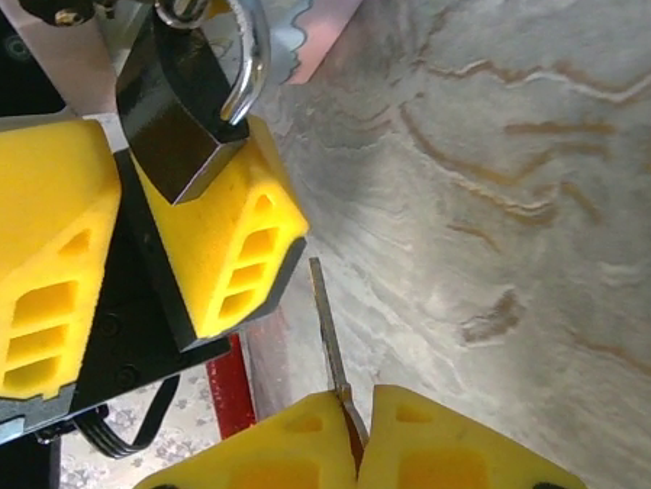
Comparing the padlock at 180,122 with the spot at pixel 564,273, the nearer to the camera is the spot at pixel 564,273.
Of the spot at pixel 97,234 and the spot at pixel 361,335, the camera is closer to the spot at pixel 97,234.
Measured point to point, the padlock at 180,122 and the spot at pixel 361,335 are 10.5 cm apart.
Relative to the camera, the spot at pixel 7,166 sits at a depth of 9.6 cm.
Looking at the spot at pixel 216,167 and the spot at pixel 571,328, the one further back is the spot at pixel 216,167.
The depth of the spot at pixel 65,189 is 9.5 cm.
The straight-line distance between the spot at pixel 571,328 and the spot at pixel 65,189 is 8.3 cm.
